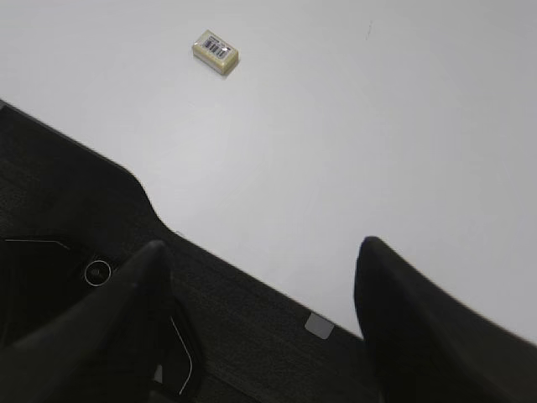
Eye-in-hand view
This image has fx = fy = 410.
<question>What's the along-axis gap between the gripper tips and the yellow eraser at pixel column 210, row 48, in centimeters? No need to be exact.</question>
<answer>Around 24 cm to go.</answer>
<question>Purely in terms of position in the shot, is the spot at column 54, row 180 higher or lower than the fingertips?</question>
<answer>In the shot, the spot at column 54, row 180 appears higher than the fingertips.</answer>
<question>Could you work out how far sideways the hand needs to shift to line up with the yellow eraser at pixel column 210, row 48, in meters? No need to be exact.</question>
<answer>0.04 m to the left, approximately.</answer>
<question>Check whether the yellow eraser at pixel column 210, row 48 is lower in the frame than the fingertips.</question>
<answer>No.</answer>
